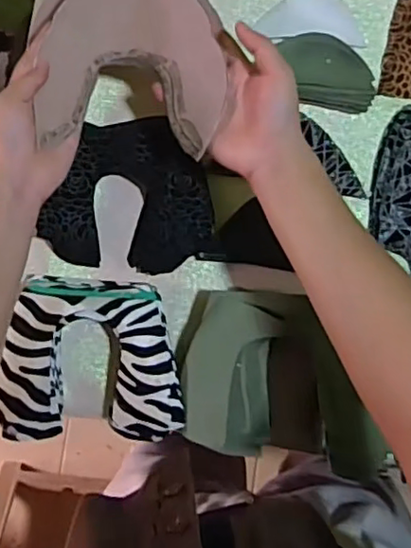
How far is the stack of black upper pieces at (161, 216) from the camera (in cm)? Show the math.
Endpoints: (38, 217), (213, 217)
Actual size ≈ 16.4 cm
Size in the image = 213 - 38 = 175 px
Focal length ≈ 600 px
Depth = focal length · actual size / size in the image = 600 · 16.4 / 175 = 56.2 cm
